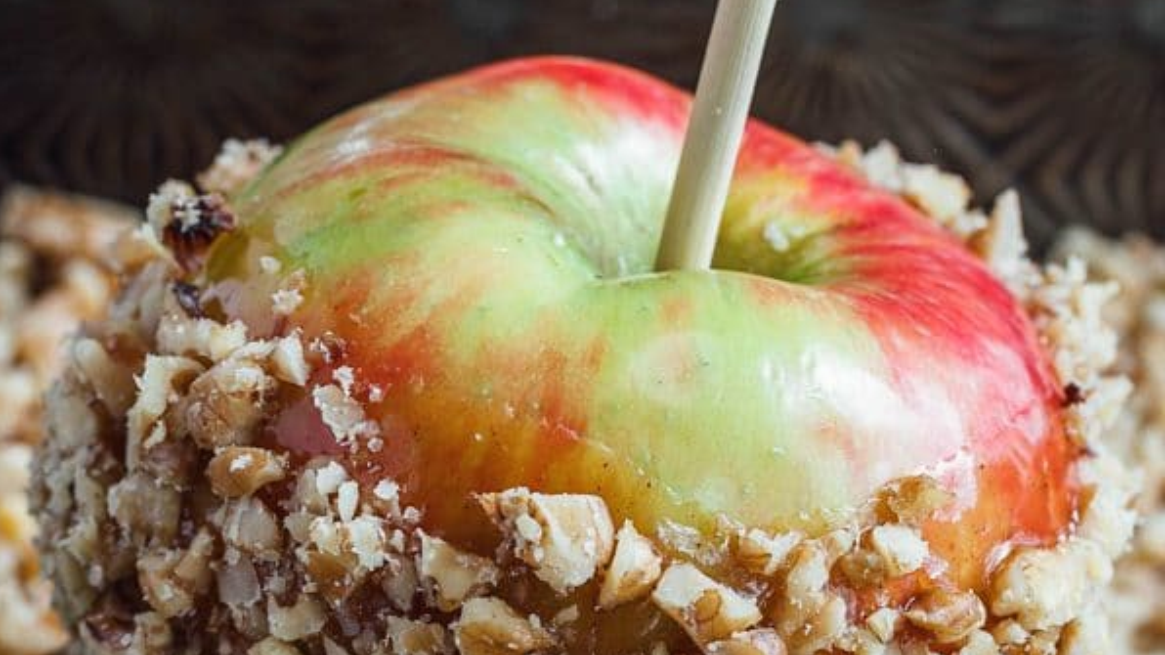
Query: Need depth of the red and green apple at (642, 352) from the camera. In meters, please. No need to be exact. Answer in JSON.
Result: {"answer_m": 0.31}
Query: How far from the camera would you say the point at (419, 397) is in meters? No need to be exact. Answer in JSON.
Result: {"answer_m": 0.32}
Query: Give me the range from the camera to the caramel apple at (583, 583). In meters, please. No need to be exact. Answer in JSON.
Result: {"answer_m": 0.31}
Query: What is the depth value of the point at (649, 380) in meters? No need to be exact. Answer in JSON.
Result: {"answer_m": 0.31}
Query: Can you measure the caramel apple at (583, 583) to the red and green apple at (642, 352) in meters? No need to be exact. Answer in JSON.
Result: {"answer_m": 0.02}
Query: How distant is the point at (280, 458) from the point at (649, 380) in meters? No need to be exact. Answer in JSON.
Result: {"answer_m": 0.03}
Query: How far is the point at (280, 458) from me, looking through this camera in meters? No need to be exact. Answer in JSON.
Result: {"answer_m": 0.32}
